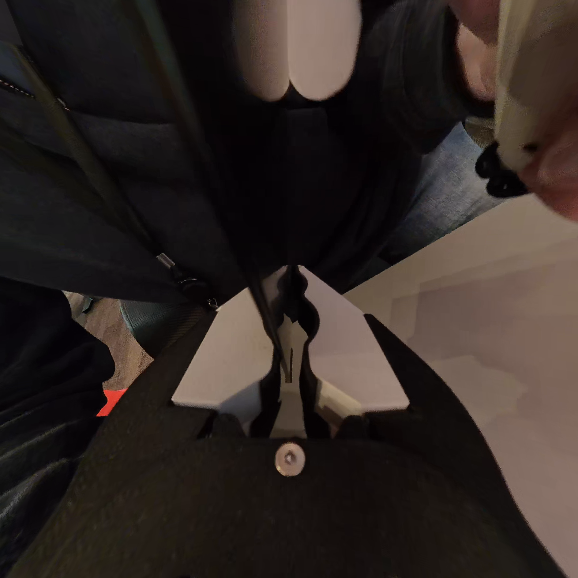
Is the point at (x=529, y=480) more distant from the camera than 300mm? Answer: no
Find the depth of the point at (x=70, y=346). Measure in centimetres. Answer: 25.2cm
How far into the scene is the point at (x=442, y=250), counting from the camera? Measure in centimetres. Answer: 25.4cm
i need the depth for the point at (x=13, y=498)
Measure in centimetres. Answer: 13.4cm
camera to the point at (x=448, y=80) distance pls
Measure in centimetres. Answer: 15.7cm
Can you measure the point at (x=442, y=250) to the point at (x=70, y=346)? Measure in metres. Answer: 0.394m
